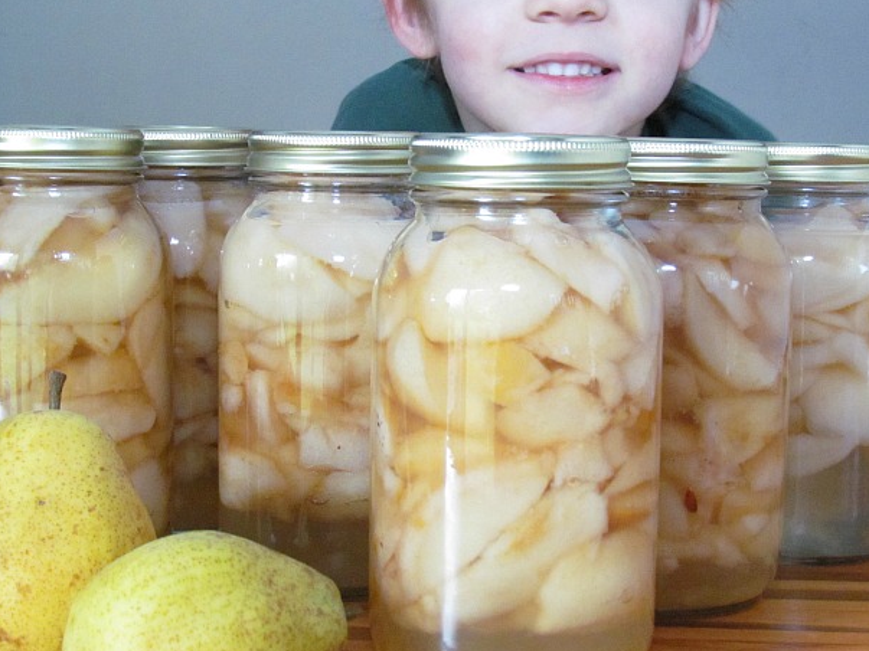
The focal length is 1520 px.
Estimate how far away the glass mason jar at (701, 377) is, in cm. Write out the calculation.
Endpoints: (695, 139), (731, 609)
True size: about 22.7 cm
Size in the image = sqrt((731 - 695)^2 + (609 - 139)^2) = 471 px
Depth = focal length * true size / size in the image = 1520 * 22.7 / 471 = 73.3 cm
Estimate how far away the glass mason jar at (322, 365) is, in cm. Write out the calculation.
Endpoints: (406, 133), (348, 597)
True size: about 22.2 cm
Size in the image = sqrt((406 - 348)^2 + (597 - 133)^2) = 468 px
Depth = focal length * true size / size in the image = 1520 * 22.2 / 468 = 72.1 cm
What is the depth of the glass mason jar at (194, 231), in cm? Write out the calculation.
Endpoints: (194, 126), (194, 528)
True size: about 21.3 cm
Size in the image = 528 - 126 = 402 px
Depth = focal length * true size / size in the image = 1520 * 21.3 / 402 = 80.5 cm
